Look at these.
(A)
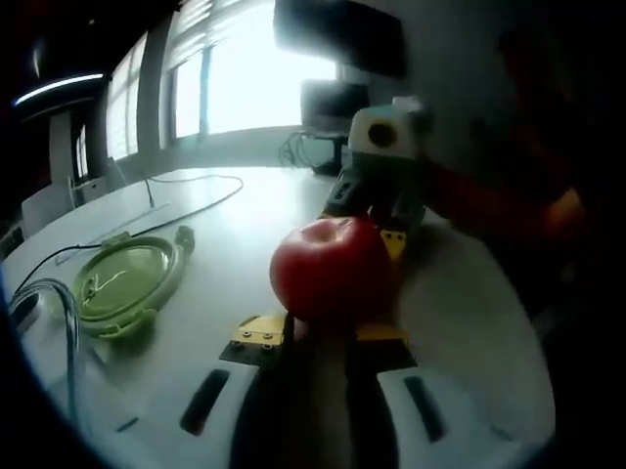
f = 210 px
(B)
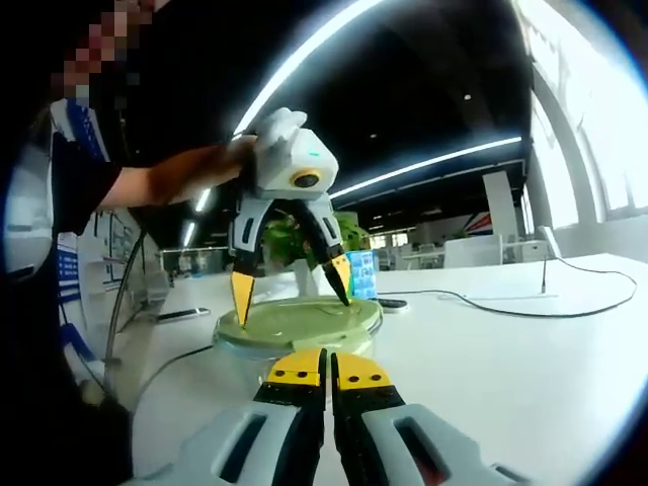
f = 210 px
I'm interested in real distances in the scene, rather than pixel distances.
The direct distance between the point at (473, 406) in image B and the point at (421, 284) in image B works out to 59.9 cm.
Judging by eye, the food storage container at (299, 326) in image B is 16.6 cm from the camera.
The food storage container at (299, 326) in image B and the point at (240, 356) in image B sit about 5.5 cm from each other.
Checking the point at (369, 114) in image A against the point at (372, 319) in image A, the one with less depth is the point at (372, 319) in image A.
